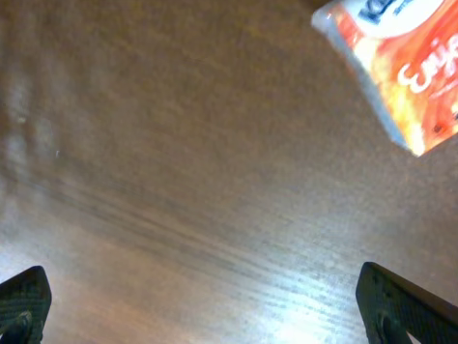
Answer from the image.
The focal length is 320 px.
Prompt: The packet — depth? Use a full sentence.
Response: The packet sits 115 mm from the camera.

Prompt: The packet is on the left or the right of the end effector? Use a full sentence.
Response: With respect to the fingers, the packet is located on the right.

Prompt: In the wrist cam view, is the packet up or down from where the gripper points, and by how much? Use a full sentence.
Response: Relative to where the jaws point in the wrist view, the packet is 63 mm up.

